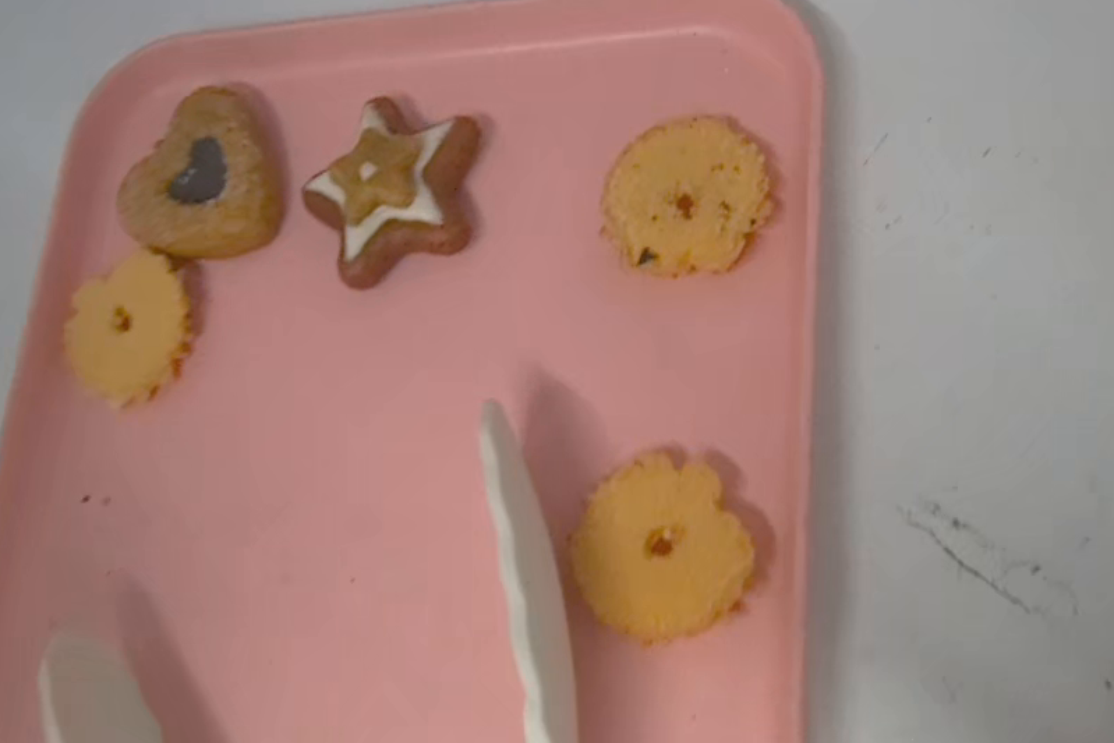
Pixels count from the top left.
Which of the round yellow-orange cookie seen at (655, 548) or the brown star cookie seen at (386, 194) would a wiper moving downward from the image's top border reach sooner?
The brown star cookie.
Which side of the brown star cookie seen at (386, 194), left or right as the camera sees it, would you poke so that it slides closer to the round yellow-orange cookie seen at (655, 548)?
Left.
To tow the pink tray seen at (247, 526) further from the centre of the photo, which side of it should the rope be tied to, left or right?
Left.
To correct an aim that landed on the round yellow-orange cookie seen at (655, 548) when the brown star cookie seen at (386, 194) was the target, which way in the image should it move, left or right?
Left.
